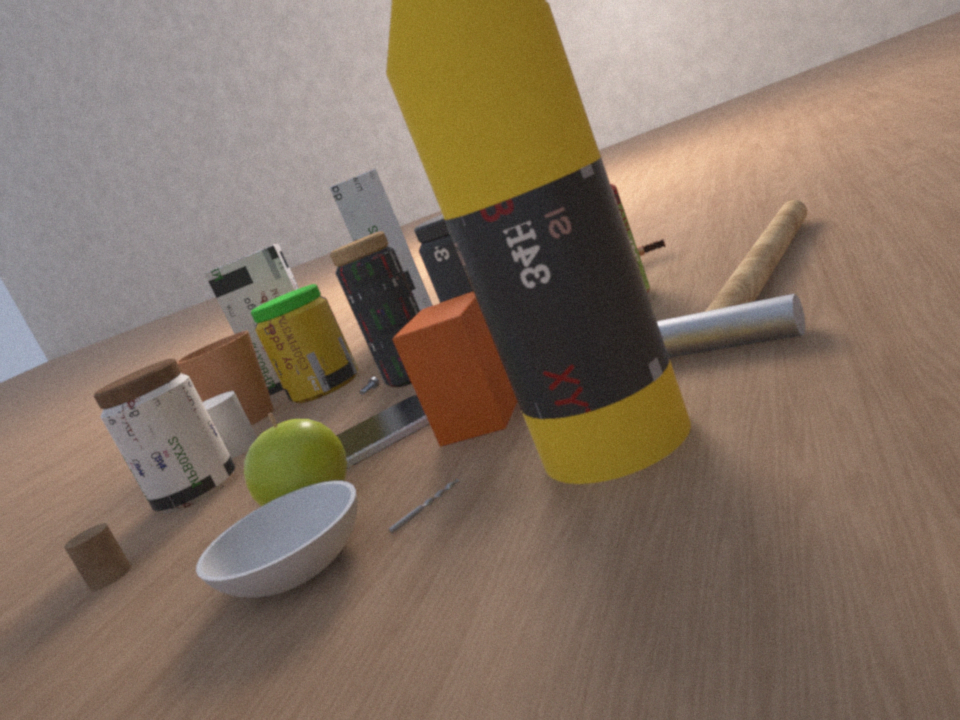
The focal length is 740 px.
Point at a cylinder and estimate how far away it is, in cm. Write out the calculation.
Pixel: (98, 557)
Edges: (83, 532), (113, 582)
Size in pixels = √((113 - 83)² + (582 - 532)²) = 58 px
Actual size ≈ 4.1 cm
Distance = focal length · actual size / size in pixels = 740 · 4.1 / 58 = 52.3 cm
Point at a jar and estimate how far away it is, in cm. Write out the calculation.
Pixel: (377, 299)
Edges: (358, 323), (414, 299)
Size in pixels = √((414 - 358)² + (323 - 299)²) = 61 px
Actual size ≈ 5.9 cm
Distance = focal length · actual size / size in pixels = 740 · 5.9 / 61 = 71.6 cm
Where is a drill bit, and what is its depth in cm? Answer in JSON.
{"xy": [420, 508], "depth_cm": 44.2}
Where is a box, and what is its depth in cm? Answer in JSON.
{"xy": [456, 370], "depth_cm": 51.1}
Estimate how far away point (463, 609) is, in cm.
33.0
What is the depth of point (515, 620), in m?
0.307
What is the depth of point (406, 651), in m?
0.316
